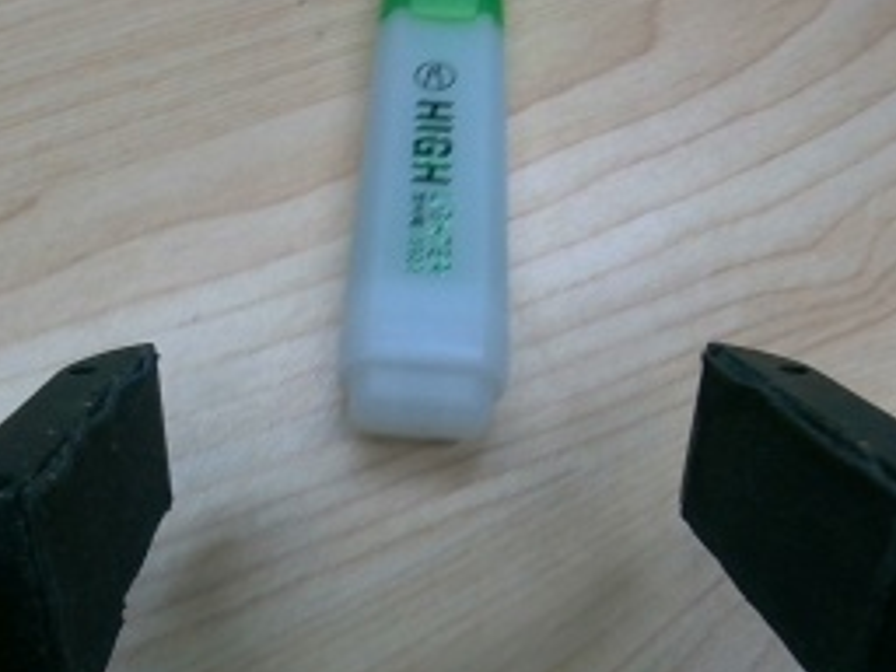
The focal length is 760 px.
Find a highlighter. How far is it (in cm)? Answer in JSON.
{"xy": [425, 281], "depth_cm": 11.6}
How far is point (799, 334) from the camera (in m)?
0.13
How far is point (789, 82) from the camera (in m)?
0.15
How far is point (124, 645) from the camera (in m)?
0.11
